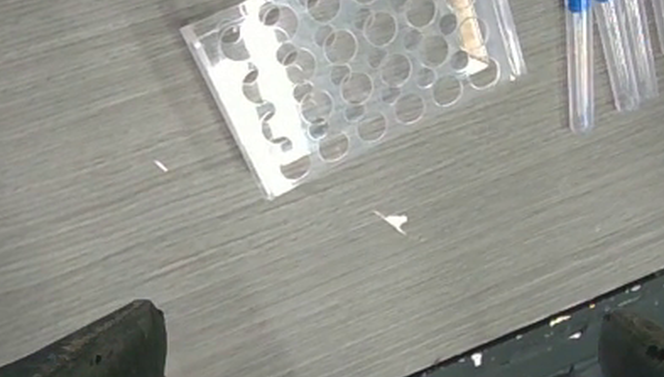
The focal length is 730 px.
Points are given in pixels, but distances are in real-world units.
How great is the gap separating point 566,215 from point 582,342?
0.309ft

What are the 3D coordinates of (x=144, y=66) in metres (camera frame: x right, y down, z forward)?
(-0.079, -0.051, 0.320)

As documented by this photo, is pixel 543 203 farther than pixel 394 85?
Yes

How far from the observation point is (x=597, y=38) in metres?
0.374

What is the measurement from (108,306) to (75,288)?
1.8cm

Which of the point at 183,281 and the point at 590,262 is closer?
the point at 183,281

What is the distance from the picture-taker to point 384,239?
38.4 cm

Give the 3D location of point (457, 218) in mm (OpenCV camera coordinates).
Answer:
(68, 17, 392)

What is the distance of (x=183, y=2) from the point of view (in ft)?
1.034

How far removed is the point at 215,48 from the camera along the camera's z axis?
320 millimetres

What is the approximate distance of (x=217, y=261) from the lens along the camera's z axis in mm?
362

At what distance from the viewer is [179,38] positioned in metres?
0.320

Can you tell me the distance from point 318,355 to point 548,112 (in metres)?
0.181

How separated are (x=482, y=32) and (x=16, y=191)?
0.215m

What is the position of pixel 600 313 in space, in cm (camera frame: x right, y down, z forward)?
(17.1, 8.0, 44.9)

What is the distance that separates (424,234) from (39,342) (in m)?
0.197

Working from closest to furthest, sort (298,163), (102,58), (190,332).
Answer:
(102,58) < (298,163) < (190,332)

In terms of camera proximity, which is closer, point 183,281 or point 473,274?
point 183,281

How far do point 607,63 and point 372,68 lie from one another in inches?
5.25

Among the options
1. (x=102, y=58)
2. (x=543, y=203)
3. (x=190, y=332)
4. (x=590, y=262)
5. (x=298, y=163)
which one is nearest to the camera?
(x=102, y=58)

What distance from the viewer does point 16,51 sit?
0.305 meters

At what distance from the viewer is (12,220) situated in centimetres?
32.8

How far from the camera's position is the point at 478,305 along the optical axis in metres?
0.418
